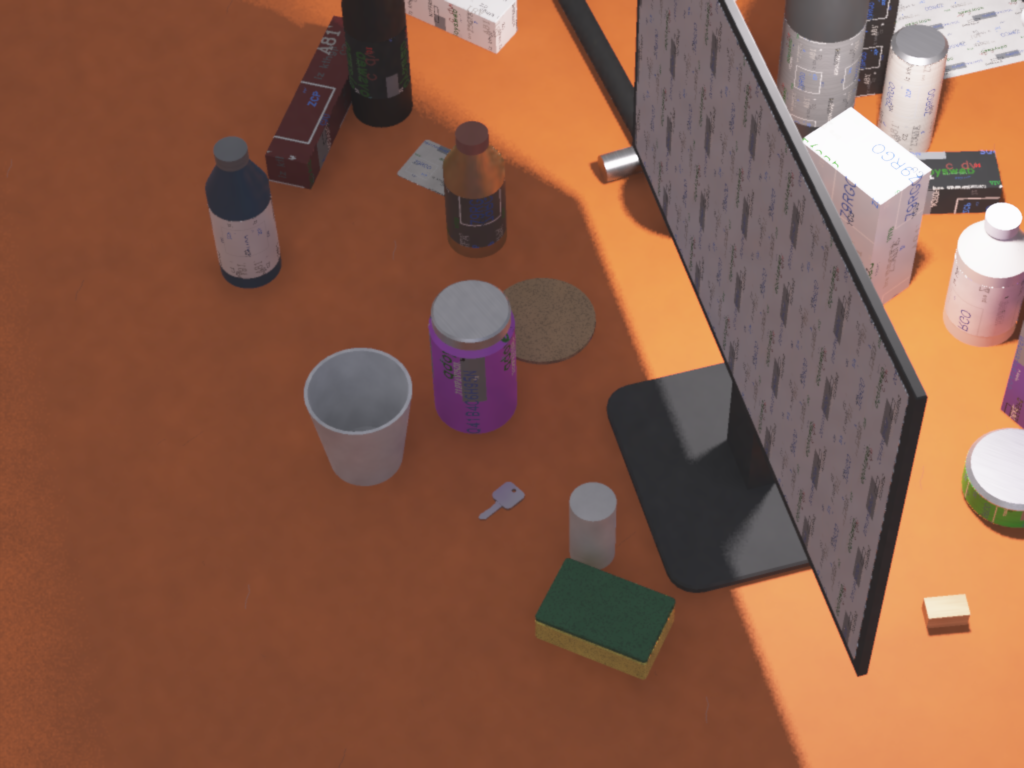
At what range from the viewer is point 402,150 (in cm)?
214.2

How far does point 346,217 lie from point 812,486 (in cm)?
63.6

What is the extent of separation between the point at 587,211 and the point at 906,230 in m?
0.314

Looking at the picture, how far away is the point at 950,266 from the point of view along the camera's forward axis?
6.692 feet

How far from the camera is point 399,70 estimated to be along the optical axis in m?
2.111

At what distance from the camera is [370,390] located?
1907 millimetres

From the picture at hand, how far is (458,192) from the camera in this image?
199.0 cm

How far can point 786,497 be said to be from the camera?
5.647 ft

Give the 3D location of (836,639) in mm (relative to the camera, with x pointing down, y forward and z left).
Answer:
(209, 1804, -266)

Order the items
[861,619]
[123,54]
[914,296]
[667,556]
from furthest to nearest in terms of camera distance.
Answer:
[123,54], [914,296], [667,556], [861,619]

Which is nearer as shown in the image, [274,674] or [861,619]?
[861,619]

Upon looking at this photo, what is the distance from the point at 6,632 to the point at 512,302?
0.541 meters

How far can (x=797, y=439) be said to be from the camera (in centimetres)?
165.1

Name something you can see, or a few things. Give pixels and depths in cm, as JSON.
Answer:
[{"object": "cup", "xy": [359, 406], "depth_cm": 192.0}, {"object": "bottle", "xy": [987, 279], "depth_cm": 190.9}]

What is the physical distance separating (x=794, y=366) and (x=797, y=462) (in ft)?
0.294

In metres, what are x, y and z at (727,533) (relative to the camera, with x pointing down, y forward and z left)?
(0.126, 1.856, -0.182)

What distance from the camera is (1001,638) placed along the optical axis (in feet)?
5.910

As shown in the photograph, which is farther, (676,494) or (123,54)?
(123,54)
